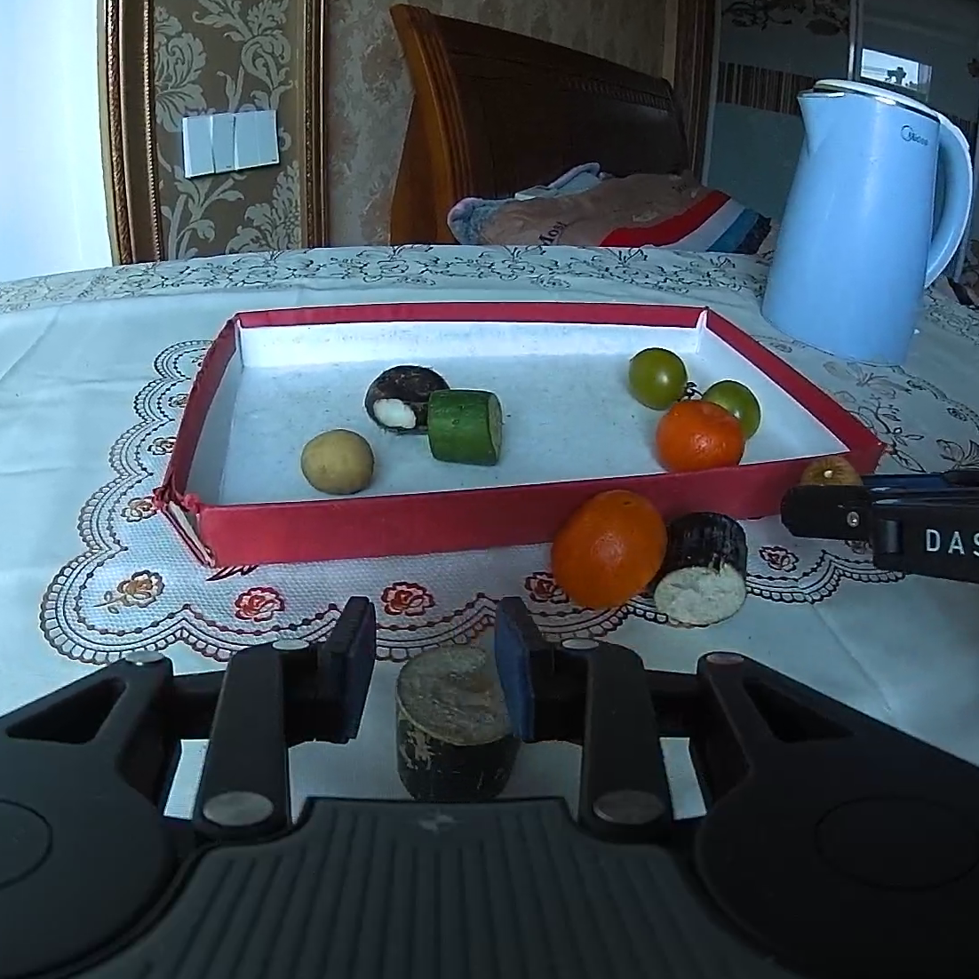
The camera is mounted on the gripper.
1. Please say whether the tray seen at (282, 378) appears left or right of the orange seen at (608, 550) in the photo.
left
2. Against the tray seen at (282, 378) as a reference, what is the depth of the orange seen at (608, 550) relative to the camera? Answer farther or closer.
closer
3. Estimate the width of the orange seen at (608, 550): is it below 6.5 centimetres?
yes
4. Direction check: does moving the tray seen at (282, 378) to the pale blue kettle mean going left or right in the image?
right
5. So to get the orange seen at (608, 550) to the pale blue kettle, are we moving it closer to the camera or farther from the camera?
farther
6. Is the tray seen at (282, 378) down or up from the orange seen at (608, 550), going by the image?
up
